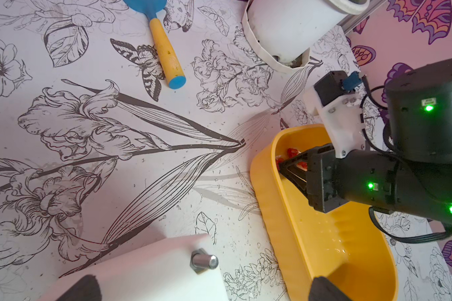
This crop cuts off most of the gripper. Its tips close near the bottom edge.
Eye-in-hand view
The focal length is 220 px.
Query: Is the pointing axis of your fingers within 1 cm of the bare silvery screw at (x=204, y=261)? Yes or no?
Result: no
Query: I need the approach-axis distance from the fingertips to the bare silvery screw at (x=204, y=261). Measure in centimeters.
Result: 4.2
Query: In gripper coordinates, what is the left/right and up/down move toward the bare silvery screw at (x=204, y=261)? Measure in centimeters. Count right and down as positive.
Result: (-0.1, 3.4)
